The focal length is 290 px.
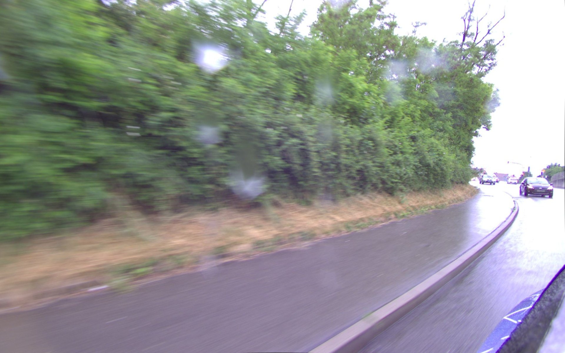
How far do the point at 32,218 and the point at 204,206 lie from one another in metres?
2.37

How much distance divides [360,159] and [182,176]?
490 centimetres

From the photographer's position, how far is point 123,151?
4.45m

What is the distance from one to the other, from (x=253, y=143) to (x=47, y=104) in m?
3.37

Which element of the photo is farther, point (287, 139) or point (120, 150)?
point (287, 139)

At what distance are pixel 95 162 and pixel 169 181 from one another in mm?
1046

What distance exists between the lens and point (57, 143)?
378 cm

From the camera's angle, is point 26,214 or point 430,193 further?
point 430,193

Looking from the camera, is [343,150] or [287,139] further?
[343,150]

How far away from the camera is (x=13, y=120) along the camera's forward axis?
12.0ft

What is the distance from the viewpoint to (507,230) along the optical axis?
7.99 metres

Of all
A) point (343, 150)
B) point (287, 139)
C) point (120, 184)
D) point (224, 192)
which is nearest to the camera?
point (120, 184)

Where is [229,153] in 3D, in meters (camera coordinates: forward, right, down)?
(5.49, -0.93, -0.35)

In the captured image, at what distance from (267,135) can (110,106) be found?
280cm

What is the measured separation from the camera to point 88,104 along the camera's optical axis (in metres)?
4.18

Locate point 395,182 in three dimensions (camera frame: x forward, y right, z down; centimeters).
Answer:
(1029, 410, 31)

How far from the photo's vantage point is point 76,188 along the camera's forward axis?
146 inches

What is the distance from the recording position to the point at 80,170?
4080 millimetres

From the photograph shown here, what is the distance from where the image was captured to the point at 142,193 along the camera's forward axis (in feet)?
14.7

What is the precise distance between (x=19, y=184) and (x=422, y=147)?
1244 cm

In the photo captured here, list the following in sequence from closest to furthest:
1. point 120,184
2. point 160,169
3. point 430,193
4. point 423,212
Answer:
point 120,184, point 160,169, point 423,212, point 430,193

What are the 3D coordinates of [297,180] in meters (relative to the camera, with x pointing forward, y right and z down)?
(7.07, 0.47, 0.17)

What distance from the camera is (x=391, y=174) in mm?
10175
